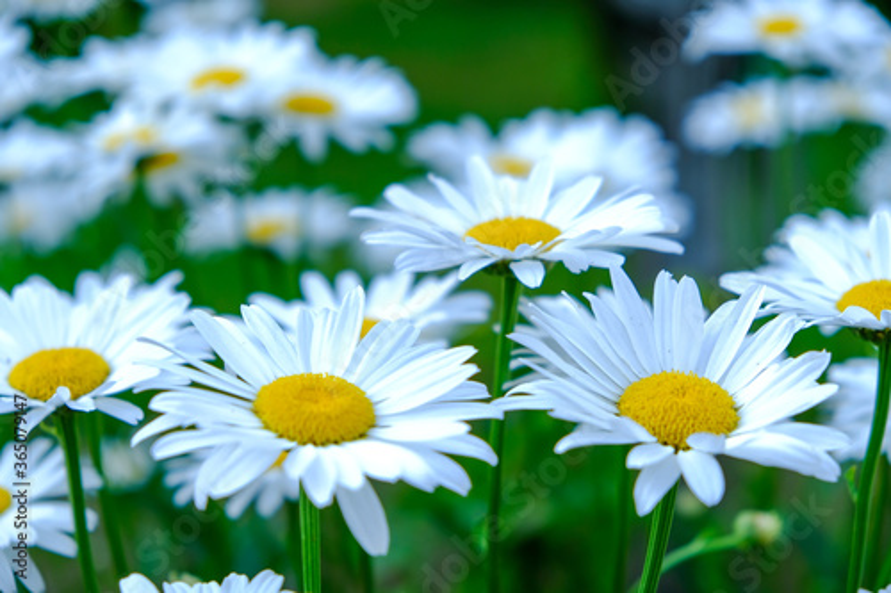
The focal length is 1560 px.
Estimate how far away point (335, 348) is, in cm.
32.2
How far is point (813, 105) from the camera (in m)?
0.73
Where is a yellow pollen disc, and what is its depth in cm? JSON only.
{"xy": [679, 406], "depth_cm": 30.1}
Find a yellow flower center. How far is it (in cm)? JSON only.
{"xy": [314, 408], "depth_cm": 29.8}
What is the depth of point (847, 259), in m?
0.36
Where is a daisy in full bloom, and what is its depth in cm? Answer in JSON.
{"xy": [323, 410], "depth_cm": 29.8}
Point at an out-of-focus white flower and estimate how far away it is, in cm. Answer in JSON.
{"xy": [164, 150], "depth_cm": 56.6}
